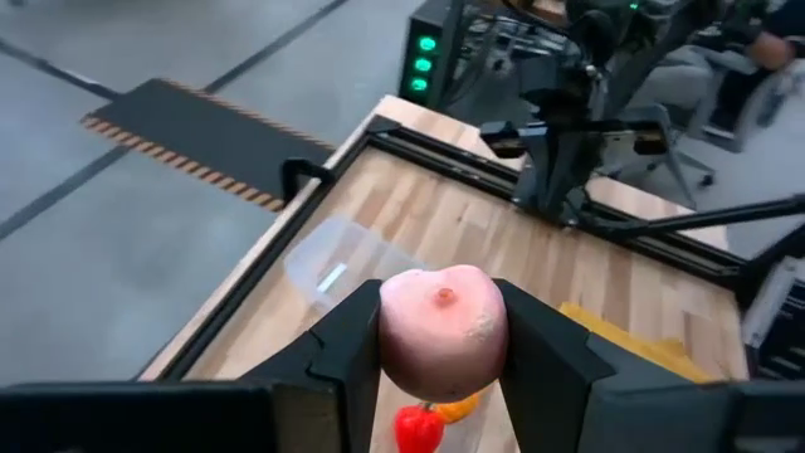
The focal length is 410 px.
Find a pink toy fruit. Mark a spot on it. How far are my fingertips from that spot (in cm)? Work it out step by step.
Where the fingertips would meet: pixel (442, 301), depth ~ 11.0 cm
Pink toy fruit: pixel (444, 330), depth ~ 8.5 cm
Forward = object depth - fingertip depth = 8.5 - 11.0 = -2.5 cm
Right of the fingertips ~ -0.2 cm
Down from the fingertips ~ 0.2 cm
Straight-line distance = sqrt(forward**2 + right**2 + down**2) = sqrt((-2.5)**2 + (-0.2)**2 + 0.2**2) = 2.5 cm
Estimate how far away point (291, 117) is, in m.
2.232
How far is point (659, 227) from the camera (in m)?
0.688
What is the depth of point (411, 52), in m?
2.216
